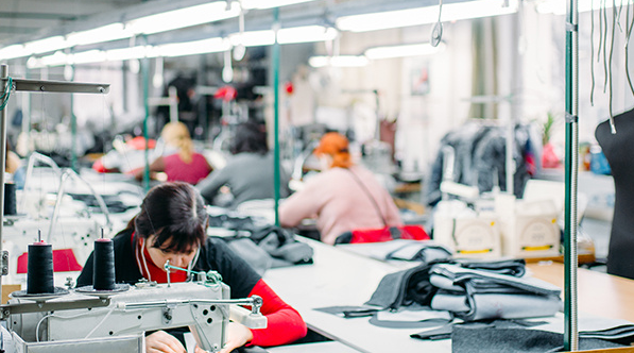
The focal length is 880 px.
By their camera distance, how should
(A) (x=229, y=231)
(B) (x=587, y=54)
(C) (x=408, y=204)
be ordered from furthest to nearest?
(C) (x=408, y=204), (B) (x=587, y=54), (A) (x=229, y=231)

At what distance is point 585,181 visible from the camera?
20.2 ft

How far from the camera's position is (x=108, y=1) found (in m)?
11.9

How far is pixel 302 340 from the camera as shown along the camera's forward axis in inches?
103

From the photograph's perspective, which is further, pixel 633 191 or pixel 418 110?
pixel 418 110

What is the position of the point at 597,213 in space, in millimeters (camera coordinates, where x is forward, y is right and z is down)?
(6018, 1883, 246)

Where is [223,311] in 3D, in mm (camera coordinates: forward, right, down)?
(2052, -218, 313)

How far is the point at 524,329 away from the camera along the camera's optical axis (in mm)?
2411

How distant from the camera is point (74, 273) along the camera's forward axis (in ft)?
7.92

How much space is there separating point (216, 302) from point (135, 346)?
31cm

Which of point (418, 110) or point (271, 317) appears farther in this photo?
point (418, 110)

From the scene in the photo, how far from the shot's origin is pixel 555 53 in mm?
7136

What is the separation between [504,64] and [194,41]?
3260 mm

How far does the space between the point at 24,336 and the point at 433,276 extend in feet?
4.73

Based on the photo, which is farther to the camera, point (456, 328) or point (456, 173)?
point (456, 173)

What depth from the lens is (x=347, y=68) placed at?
980cm

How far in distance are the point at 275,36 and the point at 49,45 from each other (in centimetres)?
185

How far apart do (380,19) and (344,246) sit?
3.60 ft

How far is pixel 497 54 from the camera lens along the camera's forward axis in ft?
24.0

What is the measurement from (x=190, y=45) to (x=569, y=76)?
3398 millimetres

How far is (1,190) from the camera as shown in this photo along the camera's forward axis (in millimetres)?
1849

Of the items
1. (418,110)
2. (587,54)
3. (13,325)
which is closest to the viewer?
(13,325)

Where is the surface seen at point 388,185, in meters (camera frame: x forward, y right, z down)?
(7.30, 0.58, 0.07)
